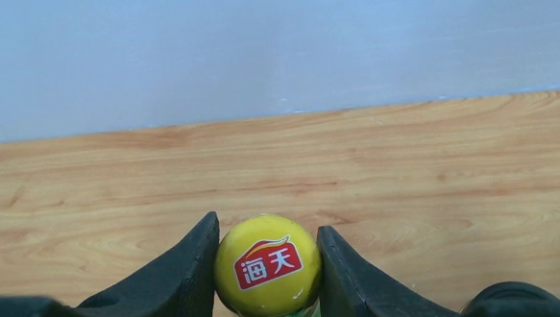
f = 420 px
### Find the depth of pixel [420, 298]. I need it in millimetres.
83 mm.

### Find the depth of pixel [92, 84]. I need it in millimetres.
433 mm.

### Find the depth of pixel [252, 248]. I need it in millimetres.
122 mm.

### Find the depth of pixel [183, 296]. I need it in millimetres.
83 mm.

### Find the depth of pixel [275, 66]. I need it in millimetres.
418 mm.

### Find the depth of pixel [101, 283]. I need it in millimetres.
389 mm.

